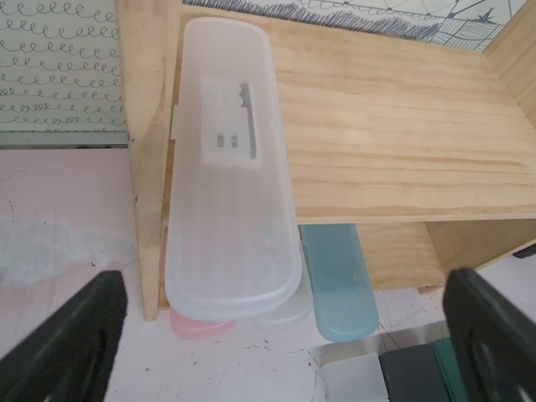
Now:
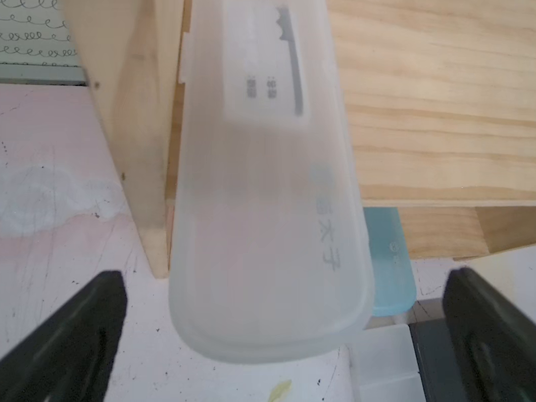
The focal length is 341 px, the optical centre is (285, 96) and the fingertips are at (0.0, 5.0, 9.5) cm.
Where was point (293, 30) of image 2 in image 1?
[250, 99]
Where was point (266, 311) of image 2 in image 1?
[226, 283]
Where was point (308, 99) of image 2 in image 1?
[260, 147]
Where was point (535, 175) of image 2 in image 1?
[434, 196]
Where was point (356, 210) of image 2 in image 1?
[291, 222]
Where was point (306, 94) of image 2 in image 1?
[258, 143]
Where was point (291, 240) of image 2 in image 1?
[244, 240]
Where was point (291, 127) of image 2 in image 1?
[248, 166]
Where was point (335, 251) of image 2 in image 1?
[274, 243]
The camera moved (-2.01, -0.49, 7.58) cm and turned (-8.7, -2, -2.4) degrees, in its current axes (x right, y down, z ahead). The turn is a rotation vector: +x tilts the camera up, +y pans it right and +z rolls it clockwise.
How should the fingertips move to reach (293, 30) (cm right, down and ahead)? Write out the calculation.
In image 1: (250, 99)
Lens distortion: small
With the camera's turn undone = (250, 99) rotated by (8.7, 2, 2.4) degrees = (263, 46)
Shift in x = 263 - 293 = -30 px
Pixels from centre = 263 - 285 = -22 px
Depth = (focal length · move right - pixels from centre · move ahead) / shift = (341 · (-2.01) - (-22) · 7.58) / (-30) = (-685.41 - (-166.76)) / (-30) = -518.65 / (-30) = 17.3 cm
Right of the camera ≈ 0.4 cm
Down from the camera ≈ -3.1 cm
Offset = (right, down, depth) - fingertips = (0.4, -3.1, 17.3) - (0.0, 5.0, 9.5) = (0.4, -8.1, 7.8) cm
Would the fingertips close on that exact spot? no
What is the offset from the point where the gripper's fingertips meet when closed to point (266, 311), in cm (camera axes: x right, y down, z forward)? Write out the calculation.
In image 1: (226, 283)
Lens distortion: small
With the camera's turn undone = (226, 283) rotated by (8.7, 2, 2.4) degrees = (236, 217)
Shift in y = 217 - 311 = -94 px
Pixels from centre = 217 - 96 = 121 px
Depth = (focal length · move down - pixels from centre · move ahead) / shift = (341 · (-0.49) - 121 · 7.58) / (-94) = (-167.09 - 917.18) / (-94) = -1084.27 / (-94) = 11.5 cm
Right of the camera ≈ -0.6 cm
Down from the camera ≈ 6.8 cm
Offset = (right, down, depth) - fingertips = (-0.6, 6.8, 11.5) - (0.0, 5.0, 9.5) = (-0.6, 1.8, 2.0) cm
Would the fingertips close on that exact spot? no
